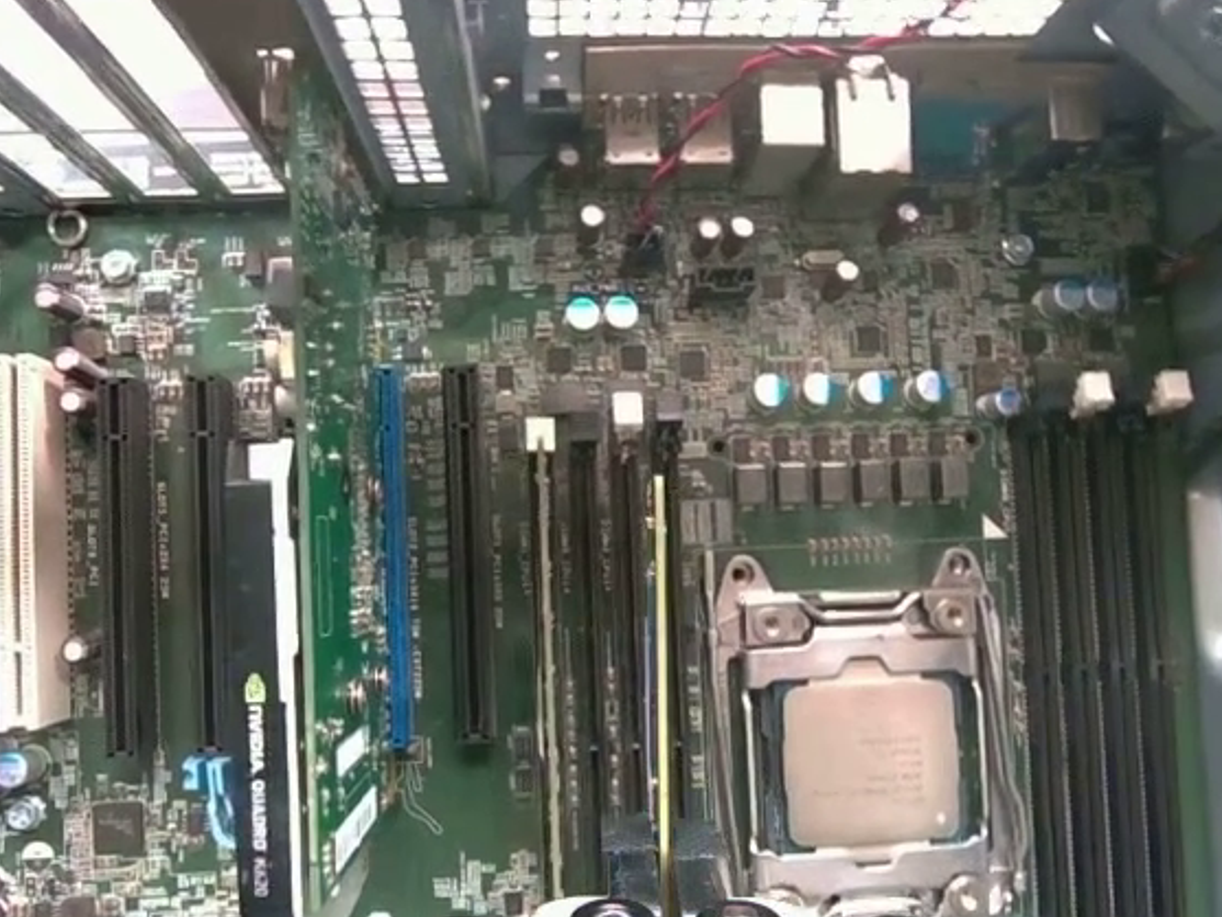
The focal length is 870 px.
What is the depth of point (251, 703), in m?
0.14
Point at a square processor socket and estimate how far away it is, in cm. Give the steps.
Location: (874, 775)
Opposite edges: (784, 765), (959, 756)
Span in the image = √((959 − 784)² + (765 − 756)²) = 175 px
True span ≈ 4.4 cm
Depth = focal length × true span ÷ span in the image = 870 × 4.4 ÷ 175 = 21.9 cm
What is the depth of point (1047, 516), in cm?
22.4
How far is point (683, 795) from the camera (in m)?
0.21
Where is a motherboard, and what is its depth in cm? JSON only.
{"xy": [376, 564], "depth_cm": 19.2}
